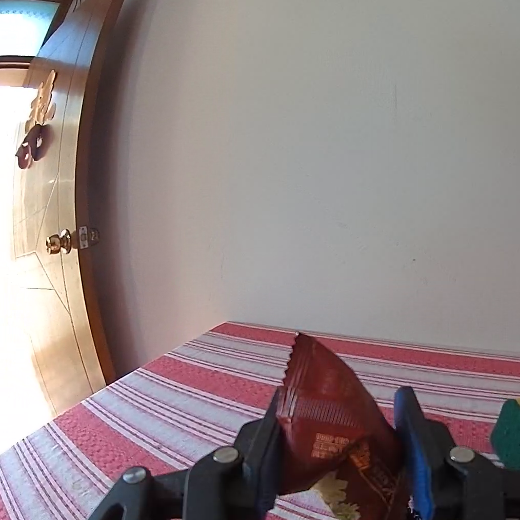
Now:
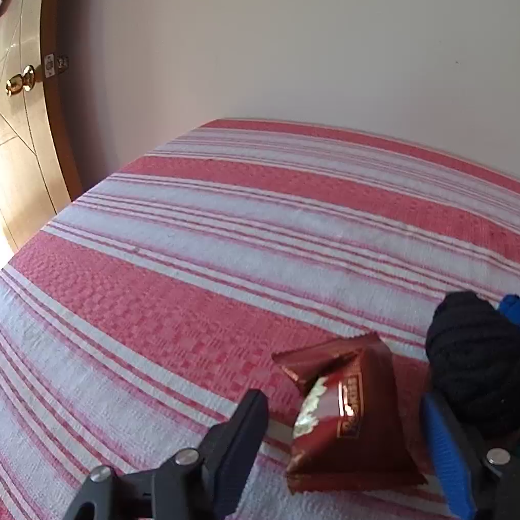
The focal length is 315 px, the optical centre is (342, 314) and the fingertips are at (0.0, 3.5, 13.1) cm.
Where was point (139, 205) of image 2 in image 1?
[160, 407]
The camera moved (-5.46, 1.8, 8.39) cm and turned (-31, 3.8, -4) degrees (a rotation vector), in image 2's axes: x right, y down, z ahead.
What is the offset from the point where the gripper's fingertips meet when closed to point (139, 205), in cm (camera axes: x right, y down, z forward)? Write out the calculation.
Same point in image 1: (160, 407)
Lens distortion: too large to triangulate
Estimated depth: about 23.0 cm
Right of the camera: about -18.4 cm
Down from the camera: about -9.9 cm
From the fingertips = (right, down, depth) - fingertips = (-18.4, -9.9, 23.0) - (0.0, 3.5, 13.1) = (-18.4, -13.4, 9.9) cm
If I closed now, would that point be between the fingertips? no
